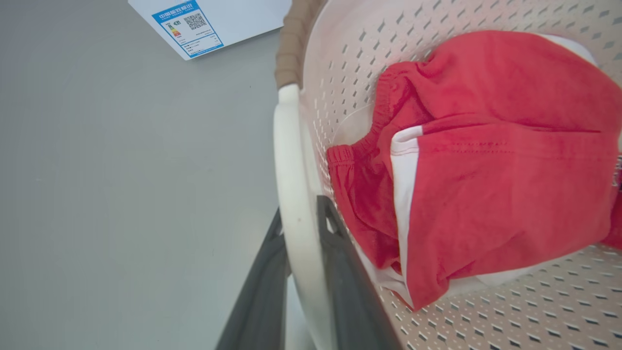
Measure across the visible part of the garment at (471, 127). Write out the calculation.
Physical span ≈ 16.6 cm
Edge pixels: (441, 44), (522, 267)
Apparent span = sqrt((522 - 441)^2 + (267 - 44)^2) = 237 px
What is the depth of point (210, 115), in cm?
45.7
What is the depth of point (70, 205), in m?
0.455
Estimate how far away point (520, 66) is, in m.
0.155
